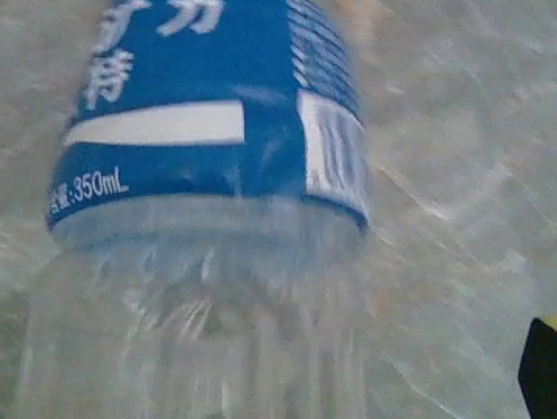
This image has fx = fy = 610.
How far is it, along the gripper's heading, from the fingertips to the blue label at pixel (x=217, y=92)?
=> About 3.0 centimeters along the axis.
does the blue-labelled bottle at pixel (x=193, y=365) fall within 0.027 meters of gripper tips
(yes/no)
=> no
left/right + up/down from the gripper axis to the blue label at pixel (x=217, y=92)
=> Shift 0.1 centimeters left and 3.0 centimeters up.
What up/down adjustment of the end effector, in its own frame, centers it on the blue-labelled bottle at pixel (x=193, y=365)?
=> It's 4.7 centimeters down.
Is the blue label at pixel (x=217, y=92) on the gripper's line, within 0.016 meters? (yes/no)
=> no
